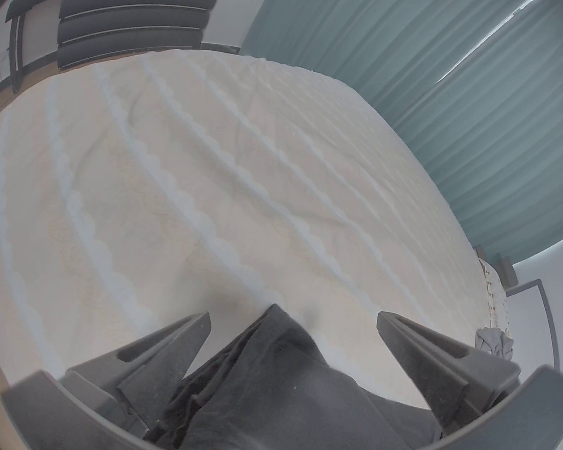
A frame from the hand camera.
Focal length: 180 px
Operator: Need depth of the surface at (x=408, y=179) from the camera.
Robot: The camera is 0.522 meters from the surface at (x=408, y=179).
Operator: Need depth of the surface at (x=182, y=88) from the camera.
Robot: The camera is 0.208 meters from the surface at (x=182, y=88).
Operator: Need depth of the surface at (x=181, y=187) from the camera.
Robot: The camera is 0.150 meters from the surface at (x=181, y=187).
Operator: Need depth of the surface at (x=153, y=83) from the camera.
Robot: The camera is 0.184 meters from the surface at (x=153, y=83).
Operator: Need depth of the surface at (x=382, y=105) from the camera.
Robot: The camera is 1.083 meters from the surface at (x=382, y=105).
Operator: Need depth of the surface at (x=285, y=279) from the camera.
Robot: The camera is 0.160 meters from the surface at (x=285, y=279).
